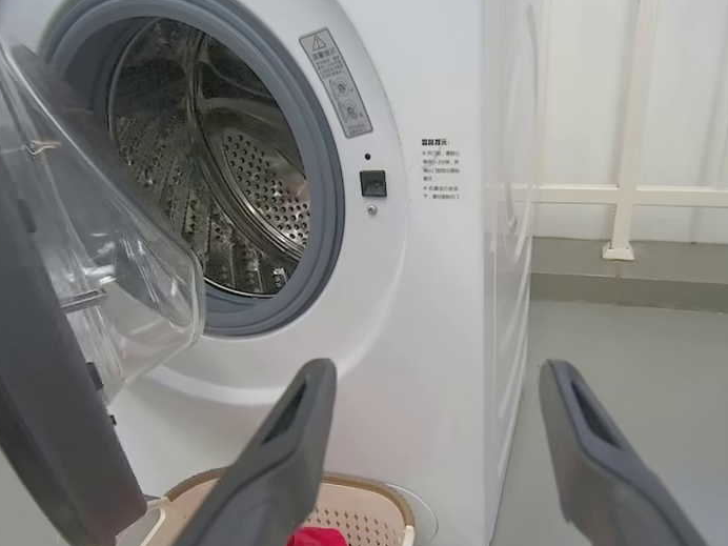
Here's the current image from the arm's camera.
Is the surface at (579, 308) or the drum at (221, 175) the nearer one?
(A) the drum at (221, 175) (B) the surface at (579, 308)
A
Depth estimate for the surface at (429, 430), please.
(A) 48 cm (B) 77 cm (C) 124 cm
A
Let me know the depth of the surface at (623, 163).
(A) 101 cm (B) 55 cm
A
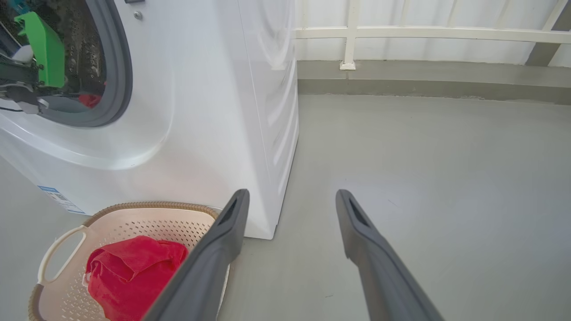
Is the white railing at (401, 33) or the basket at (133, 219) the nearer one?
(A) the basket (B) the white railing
A
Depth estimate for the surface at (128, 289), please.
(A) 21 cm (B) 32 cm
B
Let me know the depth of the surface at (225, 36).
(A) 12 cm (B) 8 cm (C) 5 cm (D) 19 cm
D
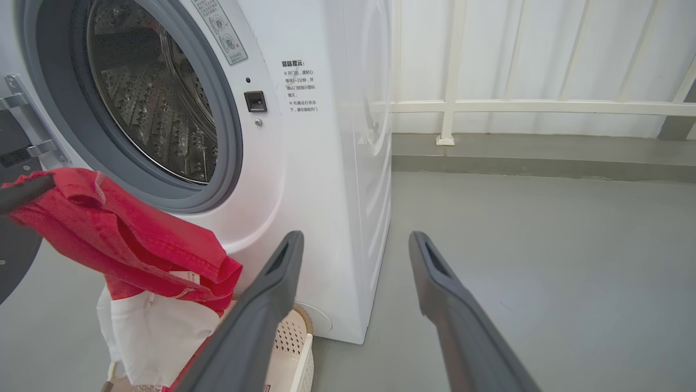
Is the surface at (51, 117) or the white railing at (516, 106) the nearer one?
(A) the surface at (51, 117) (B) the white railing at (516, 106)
A
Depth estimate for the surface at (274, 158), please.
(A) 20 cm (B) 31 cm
B
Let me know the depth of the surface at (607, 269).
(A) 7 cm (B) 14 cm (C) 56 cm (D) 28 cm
C
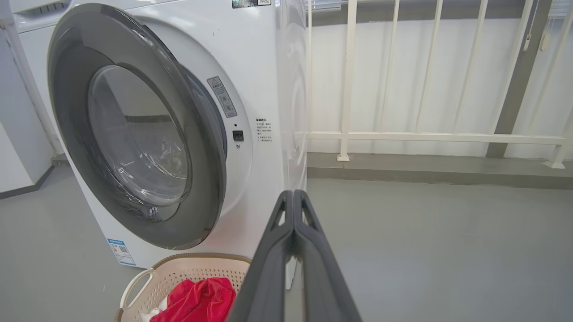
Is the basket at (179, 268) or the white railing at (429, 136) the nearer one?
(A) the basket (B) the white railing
A
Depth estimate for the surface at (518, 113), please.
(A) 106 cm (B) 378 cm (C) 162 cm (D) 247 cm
A
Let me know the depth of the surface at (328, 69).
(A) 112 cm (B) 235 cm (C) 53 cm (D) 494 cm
A
